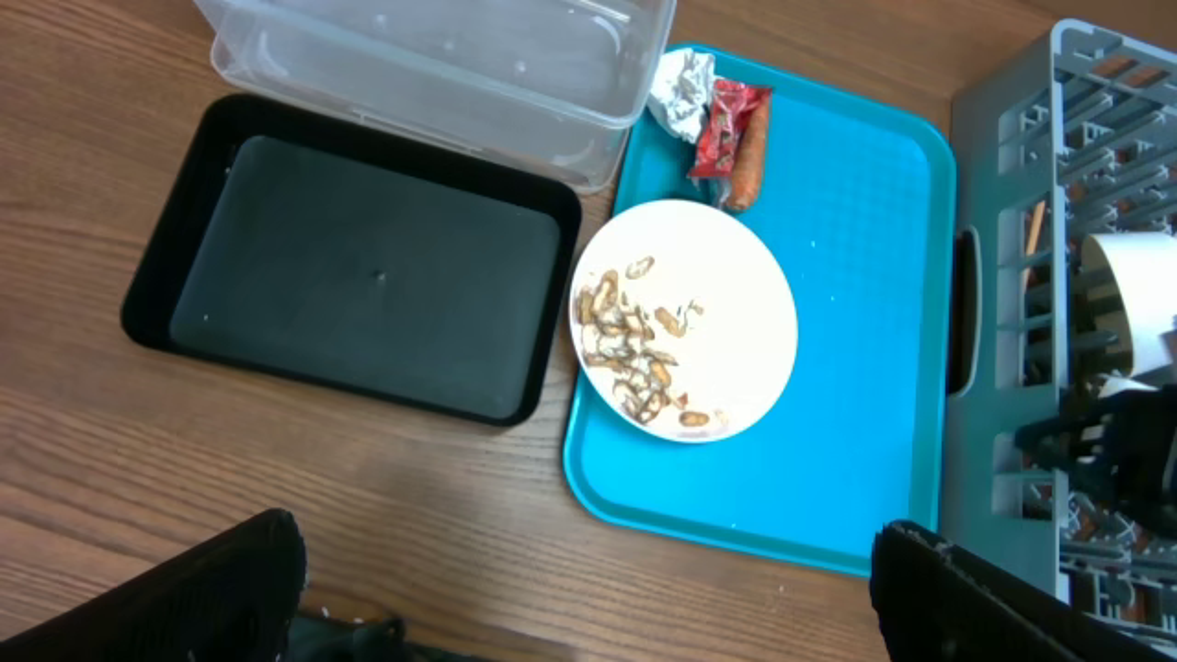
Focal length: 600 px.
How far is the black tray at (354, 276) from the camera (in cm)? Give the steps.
Actual size ≈ 27.5 cm
Opposite edges: (165, 213), (558, 309)
Size in the image = √((558 - 165)² + (309 - 213)²) = 405 px
Distance from the camera = focal length × actual size / size in the image = 600 × 27.5 / 405 = 40.7 cm
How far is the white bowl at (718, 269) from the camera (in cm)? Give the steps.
Actual size ≈ 18.5 cm
Opposite edges: (684, 201), (684, 442)
Size in the image = 442 - 201 = 241 px
Distance from the camera = focal length × actual size / size in the image = 600 × 18.5 / 241 = 46.1 cm
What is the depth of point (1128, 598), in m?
0.463
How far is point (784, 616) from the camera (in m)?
0.444
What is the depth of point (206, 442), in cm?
39.6
